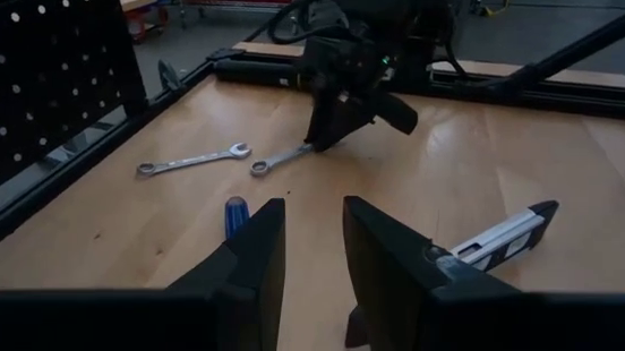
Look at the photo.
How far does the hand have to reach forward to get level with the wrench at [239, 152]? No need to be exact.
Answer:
Depth-wise, along the approach, the wrench at [239, 152] lies in front of the fingers by 34 cm.
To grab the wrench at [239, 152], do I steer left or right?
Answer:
Relative to the end effector, the wrench at [239, 152] falls on the left.
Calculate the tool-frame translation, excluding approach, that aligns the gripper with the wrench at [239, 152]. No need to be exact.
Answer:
The sideways and vertical offset from the gripper's axis to the wrench at [239, 152] is 6 cm left and 11 cm down.
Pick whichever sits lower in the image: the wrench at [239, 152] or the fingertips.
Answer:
The fingertips are lower in the image.
